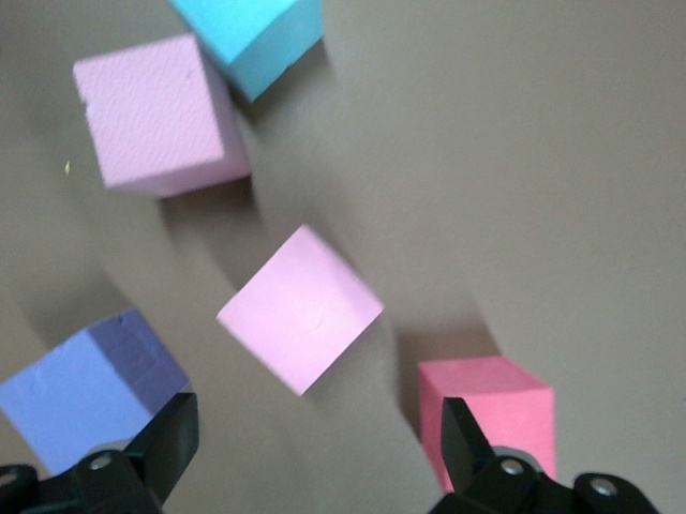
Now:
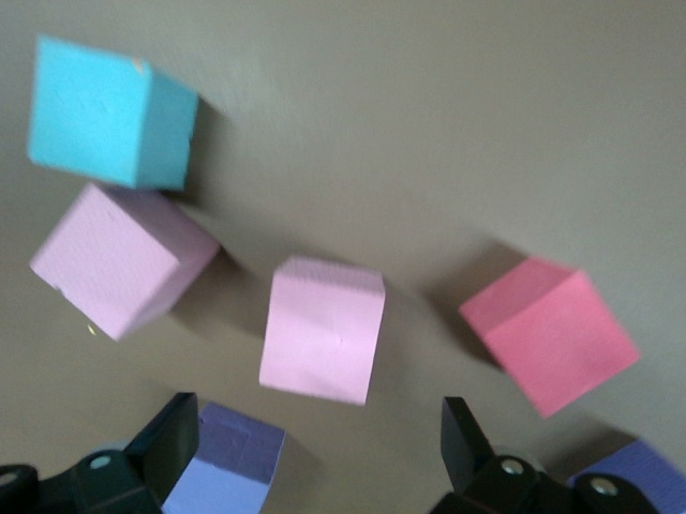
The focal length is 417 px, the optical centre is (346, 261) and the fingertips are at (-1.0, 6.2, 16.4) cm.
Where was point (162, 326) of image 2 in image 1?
[143, 207]
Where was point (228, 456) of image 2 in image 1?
[130, 368]
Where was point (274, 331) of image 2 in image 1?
[266, 276]
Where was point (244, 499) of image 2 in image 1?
[122, 419]
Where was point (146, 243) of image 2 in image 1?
[204, 120]
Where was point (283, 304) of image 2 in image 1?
[293, 256]
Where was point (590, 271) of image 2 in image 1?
[556, 394]
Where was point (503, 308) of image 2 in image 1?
[466, 384]
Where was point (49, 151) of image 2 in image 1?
out of view
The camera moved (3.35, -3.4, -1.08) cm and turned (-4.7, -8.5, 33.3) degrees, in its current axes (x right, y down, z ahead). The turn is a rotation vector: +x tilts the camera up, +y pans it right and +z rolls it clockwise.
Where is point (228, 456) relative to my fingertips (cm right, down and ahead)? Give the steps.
Match in image 1: (130, 368)
Lens distortion: small
Corrected for the turn = (130, 368) rotated by (4.7, 8.5, -33.3) degrees = (280, 406)
Shift in x = 280 - 228 = 52 px
Pixels from centre = 280 - 346 = -66 px
Depth = (focal length × move right - pixels from centre × move ahead) / shift = (417 × 3.35 - (-66) × (-1.08)) / 52 = (1396.95 - 71.28) / 52 = 1325.67 / 52 = 25.5 cm
Right of the camera = (x - centre x) × depth / focal length = (228 - 346) × 25.5 / 417 = -7.2 cm
Down from the camera = (y - centre y) × depth / focal length = (456 - 261) × 25.5 / 417 = 11.9 cm
Offset = (right, down, depth) - fingertips = (-7.2, 11.9, 25.5) - (-1.0, 6.2, 16.4) = (-6.2, 5.7, 9.1) cm
Between the fingers? no
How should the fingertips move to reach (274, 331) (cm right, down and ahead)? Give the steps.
Match in image 1: (266, 276)
Lens distortion: small
Corrected for the turn = (266, 276) rotated by (4.7, 8.5, -33.3) degrees = (337, 267)
Shift in y = 267 - 331 = -64 px
Pixels from centre = 267 - 261 = 6 px
Depth = (focal length × move down - pixels from centre × move ahead) / shift = (417 × (-3.4) - 6 × (-1.08)) / (-64) = (-1417.8 - (-6.48)) / (-64) = -1411.32 / (-64) = 22.1 cm
Right of the camera = (x - centre x) × depth / focal length = (274 - 346) × 22.1 / 417 = -3.8 cm
Down from the camera = (y - centre y) × depth / focal length = (331 - 261) × 22.1 / 417 = 3.7 cm
Offset = (right, down, depth) - fingertips = (-3.8, 3.7, 22.1) - (-1.0, 6.2, 16.4) = (-2.8, -2.5, 5.7) cm
Between the fingers? no
